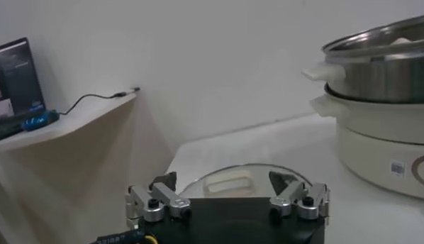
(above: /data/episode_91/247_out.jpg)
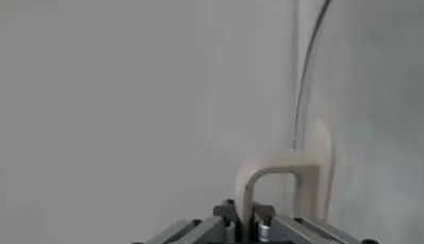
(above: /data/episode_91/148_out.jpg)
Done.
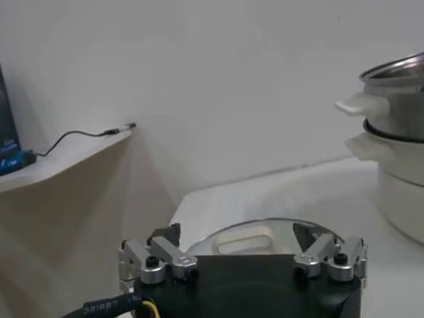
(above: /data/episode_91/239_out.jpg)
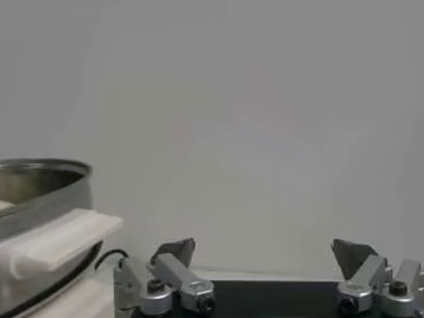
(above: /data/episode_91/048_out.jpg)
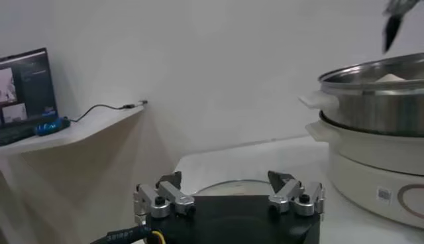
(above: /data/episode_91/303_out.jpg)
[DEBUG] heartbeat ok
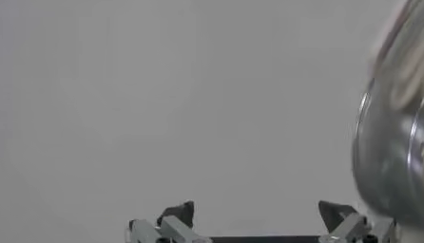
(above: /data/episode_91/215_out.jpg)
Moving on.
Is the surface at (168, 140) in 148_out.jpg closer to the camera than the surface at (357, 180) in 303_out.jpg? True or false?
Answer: false
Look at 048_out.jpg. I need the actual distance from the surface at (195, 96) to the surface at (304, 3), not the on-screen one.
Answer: 209mm
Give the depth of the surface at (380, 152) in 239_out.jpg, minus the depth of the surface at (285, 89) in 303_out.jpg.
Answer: -359mm
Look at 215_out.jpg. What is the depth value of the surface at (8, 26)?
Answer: 634mm
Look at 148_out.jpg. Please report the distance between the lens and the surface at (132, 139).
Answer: 571mm
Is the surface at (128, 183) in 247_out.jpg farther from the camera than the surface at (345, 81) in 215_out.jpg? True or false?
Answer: true
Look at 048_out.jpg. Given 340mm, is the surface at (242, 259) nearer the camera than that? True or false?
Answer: false
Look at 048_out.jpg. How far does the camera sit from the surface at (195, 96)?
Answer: 581mm
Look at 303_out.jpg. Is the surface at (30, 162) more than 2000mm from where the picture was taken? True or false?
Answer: false
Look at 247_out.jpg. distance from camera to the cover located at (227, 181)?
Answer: 410mm
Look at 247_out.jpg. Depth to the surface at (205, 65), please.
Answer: 722mm
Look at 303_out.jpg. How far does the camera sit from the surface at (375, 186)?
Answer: 328mm
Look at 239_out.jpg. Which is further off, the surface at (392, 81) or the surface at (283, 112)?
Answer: the surface at (283, 112)
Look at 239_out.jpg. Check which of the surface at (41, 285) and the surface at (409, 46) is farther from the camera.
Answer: the surface at (41, 285)
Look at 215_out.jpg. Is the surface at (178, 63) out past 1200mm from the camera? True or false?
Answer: false
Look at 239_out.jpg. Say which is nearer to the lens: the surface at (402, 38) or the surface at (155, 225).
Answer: the surface at (402, 38)
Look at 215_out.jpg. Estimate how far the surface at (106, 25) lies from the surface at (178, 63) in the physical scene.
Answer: 152mm
